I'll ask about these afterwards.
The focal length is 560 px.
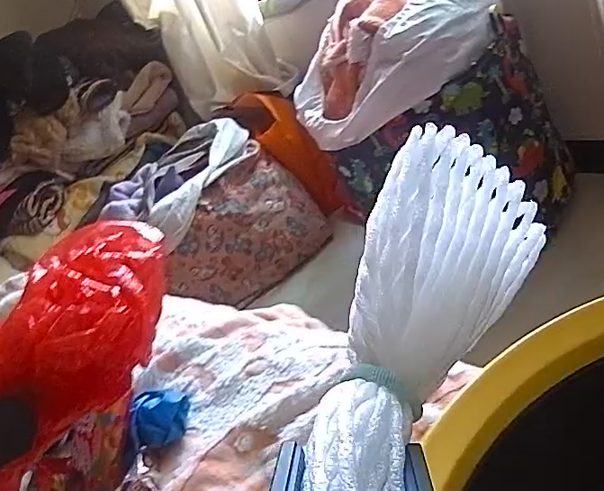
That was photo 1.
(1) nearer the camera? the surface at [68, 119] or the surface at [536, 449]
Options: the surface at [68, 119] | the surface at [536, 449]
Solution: the surface at [536, 449]
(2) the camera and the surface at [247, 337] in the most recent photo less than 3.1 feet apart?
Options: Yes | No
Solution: Yes
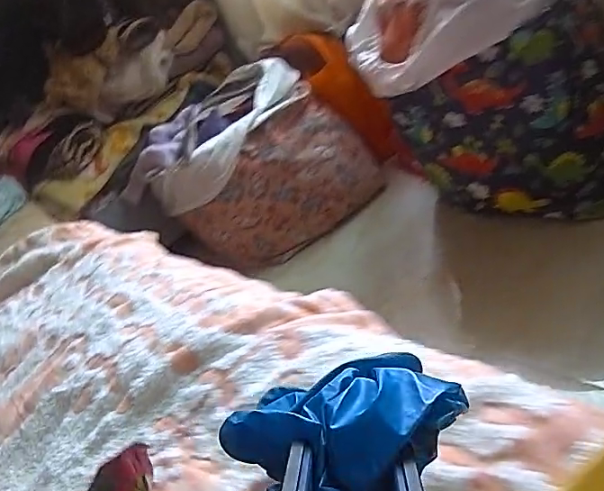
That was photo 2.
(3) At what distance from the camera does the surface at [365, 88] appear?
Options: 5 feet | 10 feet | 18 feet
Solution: 5 feet
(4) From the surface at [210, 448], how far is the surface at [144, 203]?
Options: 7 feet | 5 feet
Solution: 5 feet
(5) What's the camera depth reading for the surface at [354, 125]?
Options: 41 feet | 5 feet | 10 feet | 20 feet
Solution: 5 feet
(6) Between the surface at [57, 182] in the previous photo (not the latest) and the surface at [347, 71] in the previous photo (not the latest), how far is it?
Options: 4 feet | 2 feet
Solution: 4 feet
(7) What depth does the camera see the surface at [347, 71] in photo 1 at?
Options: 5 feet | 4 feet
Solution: 4 feet
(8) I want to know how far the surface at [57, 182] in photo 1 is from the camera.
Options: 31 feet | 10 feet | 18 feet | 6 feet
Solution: 6 feet
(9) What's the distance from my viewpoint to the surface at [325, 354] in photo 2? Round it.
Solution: 1 foot.
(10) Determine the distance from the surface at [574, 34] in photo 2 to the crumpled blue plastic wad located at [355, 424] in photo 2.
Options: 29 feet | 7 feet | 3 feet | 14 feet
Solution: 3 feet
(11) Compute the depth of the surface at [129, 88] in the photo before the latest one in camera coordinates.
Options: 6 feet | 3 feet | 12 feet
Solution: 6 feet
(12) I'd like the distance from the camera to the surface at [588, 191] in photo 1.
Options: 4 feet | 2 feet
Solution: 4 feet
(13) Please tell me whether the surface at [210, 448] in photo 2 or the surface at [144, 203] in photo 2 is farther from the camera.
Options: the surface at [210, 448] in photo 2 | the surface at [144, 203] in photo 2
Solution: the surface at [144, 203] in photo 2
